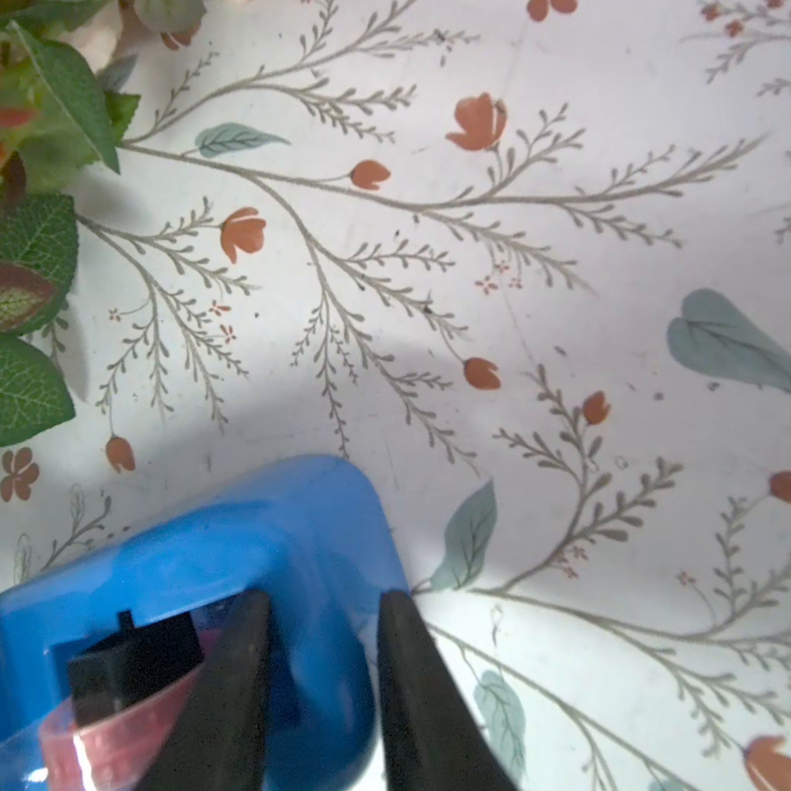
Question: teleop check: sideways distance from claw to the blue dispenser @ (294,536)?
Answer: 7 millimeters left

Question: In the picture from the camera on the wrist, what's the up/down difference between the blue dispenser @ (294,536) and the gripper's direction line?
Answer: 14 millimeters up

Question: Along the approach vector, what's the offset from the TCP to the blue dispenser @ (294,536)?
Answer: 6 millimeters

